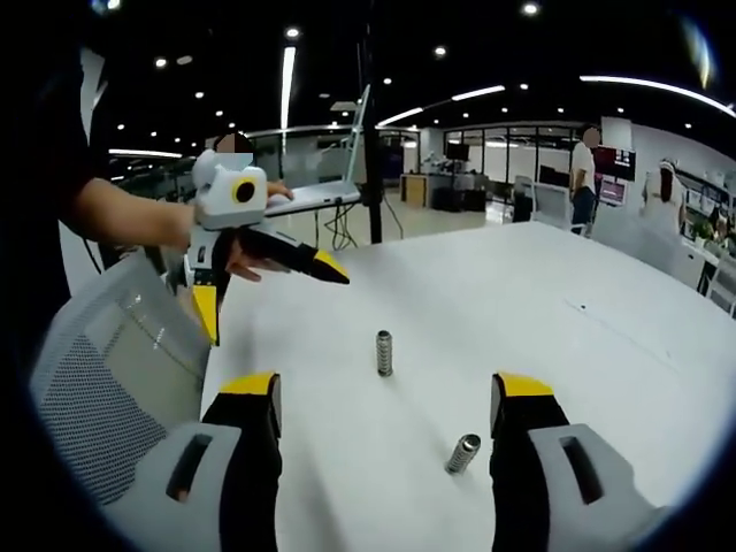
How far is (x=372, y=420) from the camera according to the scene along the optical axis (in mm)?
197

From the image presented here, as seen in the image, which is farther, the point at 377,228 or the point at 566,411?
the point at 377,228

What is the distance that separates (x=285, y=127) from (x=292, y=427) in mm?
6326

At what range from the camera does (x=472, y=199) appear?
16.046 feet

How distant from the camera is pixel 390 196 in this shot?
5673 mm

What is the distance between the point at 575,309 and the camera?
32.3 centimetres

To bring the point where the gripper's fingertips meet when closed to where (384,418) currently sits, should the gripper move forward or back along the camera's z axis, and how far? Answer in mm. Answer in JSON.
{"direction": "forward", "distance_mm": 74}

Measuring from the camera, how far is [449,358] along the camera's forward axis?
26.9 centimetres

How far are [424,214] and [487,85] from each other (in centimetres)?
301.8

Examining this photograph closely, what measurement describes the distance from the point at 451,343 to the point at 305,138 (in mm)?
5906

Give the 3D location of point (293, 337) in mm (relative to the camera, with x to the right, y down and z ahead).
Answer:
(-116, 91, 314)

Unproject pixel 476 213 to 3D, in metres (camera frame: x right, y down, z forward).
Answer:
(2.113, -1.249, 4.843)

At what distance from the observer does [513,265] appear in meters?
0.512

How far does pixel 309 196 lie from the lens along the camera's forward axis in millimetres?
554

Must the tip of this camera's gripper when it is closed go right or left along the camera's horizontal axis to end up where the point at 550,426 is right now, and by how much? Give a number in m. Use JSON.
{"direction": "right", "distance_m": 0.072}

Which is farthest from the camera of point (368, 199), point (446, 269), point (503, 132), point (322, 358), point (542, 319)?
point (503, 132)

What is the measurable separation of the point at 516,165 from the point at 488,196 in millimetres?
1129

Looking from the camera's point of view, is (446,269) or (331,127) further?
(331,127)

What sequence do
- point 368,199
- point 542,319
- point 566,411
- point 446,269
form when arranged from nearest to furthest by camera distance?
point 566,411 → point 542,319 → point 446,269 → point 368,199

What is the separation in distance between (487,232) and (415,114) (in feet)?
19.453

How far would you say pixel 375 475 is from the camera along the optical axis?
0.144 metres

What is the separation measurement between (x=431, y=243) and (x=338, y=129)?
559.5 centimetres

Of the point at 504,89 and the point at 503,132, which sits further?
the point at 503,132

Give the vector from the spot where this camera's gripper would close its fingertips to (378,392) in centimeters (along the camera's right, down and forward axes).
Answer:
(-0.3, 6.2, 10.3)

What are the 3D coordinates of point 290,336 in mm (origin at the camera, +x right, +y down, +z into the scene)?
(-122, 90, 316)

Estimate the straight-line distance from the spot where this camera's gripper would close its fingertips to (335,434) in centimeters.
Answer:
11.0

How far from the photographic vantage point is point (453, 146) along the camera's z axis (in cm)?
440.2
